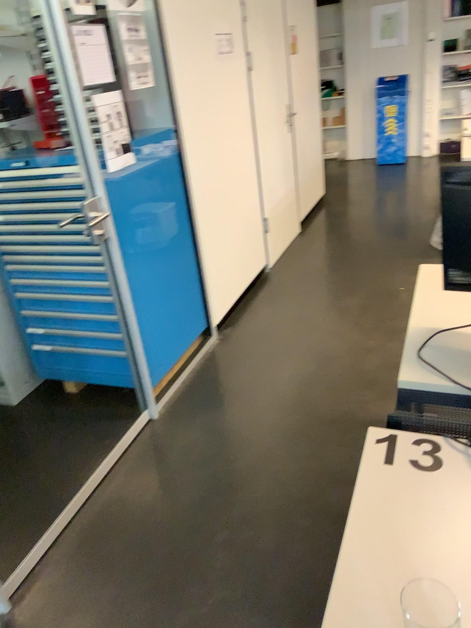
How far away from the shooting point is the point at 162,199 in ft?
8.44

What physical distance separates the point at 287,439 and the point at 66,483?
3.14 feet

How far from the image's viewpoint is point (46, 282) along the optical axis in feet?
8.50

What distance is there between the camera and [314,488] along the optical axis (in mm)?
2000

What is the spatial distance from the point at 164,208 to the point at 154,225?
0.13 meters

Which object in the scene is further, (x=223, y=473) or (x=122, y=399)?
(x=122, y=399)

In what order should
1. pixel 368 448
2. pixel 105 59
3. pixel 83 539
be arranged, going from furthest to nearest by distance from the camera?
pixel 105 59, pixel 83 539, pixel 368 448

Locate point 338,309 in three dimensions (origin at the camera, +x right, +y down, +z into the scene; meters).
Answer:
(0.67, 0.01, 3.37)

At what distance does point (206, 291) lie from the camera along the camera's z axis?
308cm

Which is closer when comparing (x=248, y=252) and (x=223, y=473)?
(x=223, y=473)

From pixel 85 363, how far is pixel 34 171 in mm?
994

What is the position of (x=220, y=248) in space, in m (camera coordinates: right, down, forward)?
(-0.08, -0.37, 3.22)

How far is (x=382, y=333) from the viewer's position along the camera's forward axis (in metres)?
3.03

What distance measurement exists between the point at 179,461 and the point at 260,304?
5.14ft

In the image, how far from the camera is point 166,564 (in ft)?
5.82

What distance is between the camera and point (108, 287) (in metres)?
2.42

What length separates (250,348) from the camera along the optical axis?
10.0 feet

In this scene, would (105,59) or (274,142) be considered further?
(274,142)

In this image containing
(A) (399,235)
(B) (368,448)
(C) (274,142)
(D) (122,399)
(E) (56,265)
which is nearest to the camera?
(B) (368,448)

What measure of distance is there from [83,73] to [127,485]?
162 centimetres

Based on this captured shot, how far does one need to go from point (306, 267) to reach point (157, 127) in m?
1.82

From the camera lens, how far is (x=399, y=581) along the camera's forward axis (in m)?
0.83

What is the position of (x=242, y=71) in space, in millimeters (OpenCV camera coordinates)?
(56, -1549, 3420)
